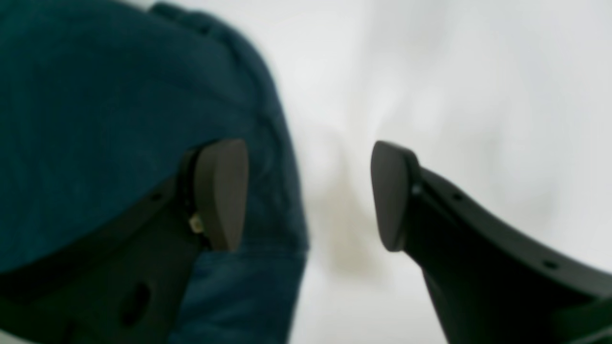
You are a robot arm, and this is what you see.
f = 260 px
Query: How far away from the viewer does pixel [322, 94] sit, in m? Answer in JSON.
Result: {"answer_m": 0.165}
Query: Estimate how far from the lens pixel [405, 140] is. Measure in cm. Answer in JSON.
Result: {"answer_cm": 16.5}
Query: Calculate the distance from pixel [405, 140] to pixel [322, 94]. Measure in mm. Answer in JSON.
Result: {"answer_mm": 60}
